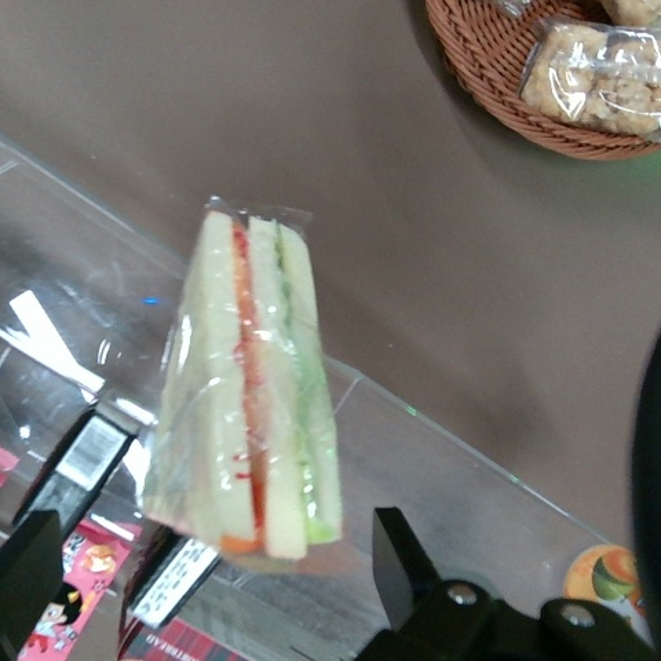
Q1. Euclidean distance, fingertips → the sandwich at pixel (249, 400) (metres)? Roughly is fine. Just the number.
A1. 0.04

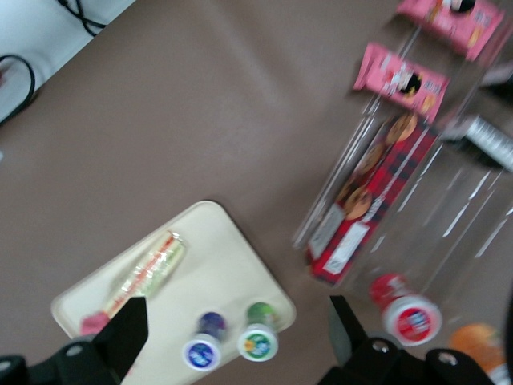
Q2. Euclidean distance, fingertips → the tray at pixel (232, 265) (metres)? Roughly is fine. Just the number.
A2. 0.38

